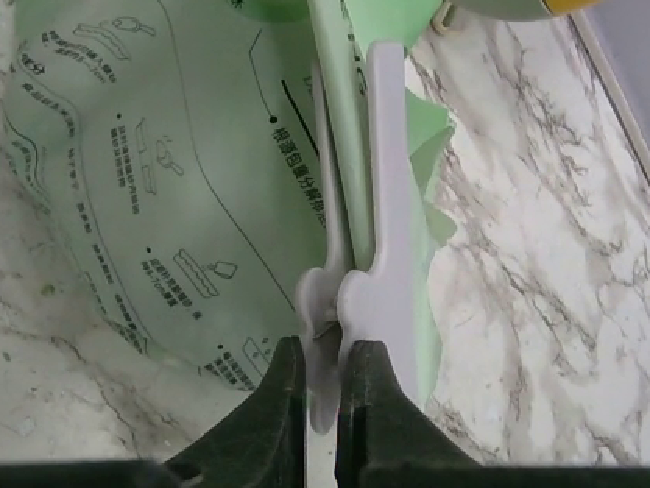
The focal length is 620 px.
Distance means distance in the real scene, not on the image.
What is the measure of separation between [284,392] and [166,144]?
113 millimetres

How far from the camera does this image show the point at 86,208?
214mm

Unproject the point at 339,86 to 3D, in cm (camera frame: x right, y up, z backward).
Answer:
(0.3, 3.7, -14.7)

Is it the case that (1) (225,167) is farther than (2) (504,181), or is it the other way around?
(2) (504,181)

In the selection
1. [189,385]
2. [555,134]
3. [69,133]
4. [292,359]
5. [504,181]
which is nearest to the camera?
[292,359]

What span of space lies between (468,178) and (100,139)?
30.2 centimetres

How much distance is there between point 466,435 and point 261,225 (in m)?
0.28

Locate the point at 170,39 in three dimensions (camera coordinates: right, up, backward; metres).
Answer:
(-0.046, 0.060, -0.188)

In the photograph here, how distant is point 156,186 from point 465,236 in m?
0.28

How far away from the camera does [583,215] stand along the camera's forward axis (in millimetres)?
521

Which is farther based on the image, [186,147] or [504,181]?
[504,181]

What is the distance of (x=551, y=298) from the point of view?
477 millimetres

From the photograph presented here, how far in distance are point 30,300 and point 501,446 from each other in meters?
0.32

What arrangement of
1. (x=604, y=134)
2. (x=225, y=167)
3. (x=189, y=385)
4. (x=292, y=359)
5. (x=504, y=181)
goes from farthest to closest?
(x=604, y=134)
(x=504, y=181)
(x=189, y=385)
(x=225, y=167)
(x=292, y=359)

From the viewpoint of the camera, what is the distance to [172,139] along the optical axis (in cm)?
19.3

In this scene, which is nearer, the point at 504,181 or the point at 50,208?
the point at 50,208

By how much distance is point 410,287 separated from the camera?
0.530 feet

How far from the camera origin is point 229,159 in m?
0.19

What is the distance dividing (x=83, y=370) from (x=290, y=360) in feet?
0.65

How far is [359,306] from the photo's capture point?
0.468ft

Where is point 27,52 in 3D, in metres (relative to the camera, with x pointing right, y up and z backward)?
(-0.094, 0.060, -0.201)

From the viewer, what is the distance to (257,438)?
8.6 centimetres

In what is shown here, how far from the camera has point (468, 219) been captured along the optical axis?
44.2 cm
